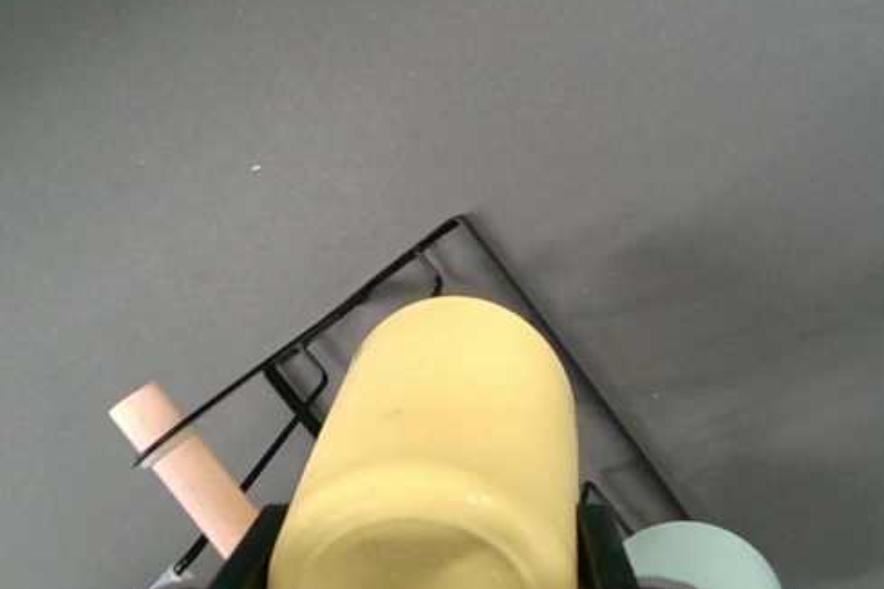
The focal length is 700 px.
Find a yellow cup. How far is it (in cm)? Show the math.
Location: (420, 588)
Edge pixels: (289, 512), (573, 516)
Span in pixels = sqrt((573 - 289)**2 + (516 - 512)**2) = 284 px
Real span ~ 5.4 cm
Depth = focal length * real span / span in pixels = 700 * 5.4 / 284 = 13.3 cm
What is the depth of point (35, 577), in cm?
42.3
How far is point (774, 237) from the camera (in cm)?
31.5
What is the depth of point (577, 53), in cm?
31.1
